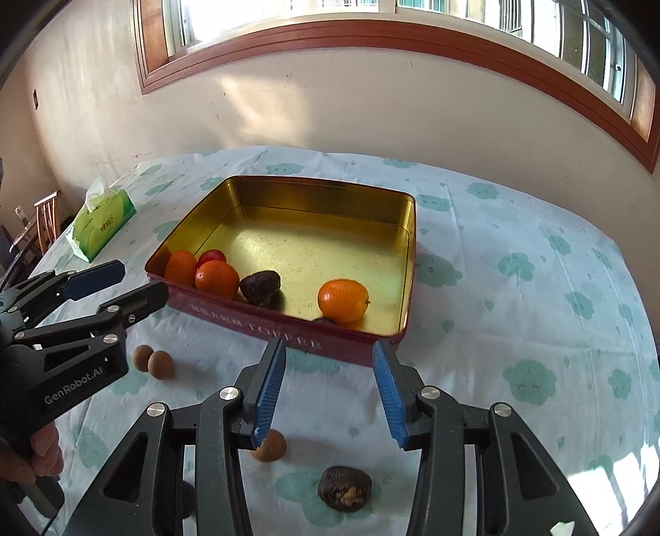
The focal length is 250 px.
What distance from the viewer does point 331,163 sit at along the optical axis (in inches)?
15.89

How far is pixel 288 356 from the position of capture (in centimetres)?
19.5

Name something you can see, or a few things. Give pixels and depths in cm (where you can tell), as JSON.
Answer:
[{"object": "tin", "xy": [413, 231], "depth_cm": 22.2}, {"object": "wooden chair", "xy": [45, 219]}]

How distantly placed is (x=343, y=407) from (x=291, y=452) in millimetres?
50

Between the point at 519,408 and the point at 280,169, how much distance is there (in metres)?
0.46

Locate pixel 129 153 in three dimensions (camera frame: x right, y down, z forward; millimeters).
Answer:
(-852, -543, 736)

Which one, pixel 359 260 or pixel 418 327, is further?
pixel 359 260

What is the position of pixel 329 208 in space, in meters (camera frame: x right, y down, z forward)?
(0.001, -0.087, 0.300)

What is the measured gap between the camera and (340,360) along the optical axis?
191mm

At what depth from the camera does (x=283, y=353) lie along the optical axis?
0.11 m

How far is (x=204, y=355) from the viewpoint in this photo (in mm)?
194

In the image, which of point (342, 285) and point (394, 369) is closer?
point (394, 369)

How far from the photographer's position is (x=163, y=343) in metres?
0.20

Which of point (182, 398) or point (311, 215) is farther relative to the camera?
point (311, 215)

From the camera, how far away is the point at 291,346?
19.7 centimetres

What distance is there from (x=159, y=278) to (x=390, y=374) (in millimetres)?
197

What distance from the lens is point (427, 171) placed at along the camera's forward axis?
0.39 meters

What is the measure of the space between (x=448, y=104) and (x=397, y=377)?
1.759 feet
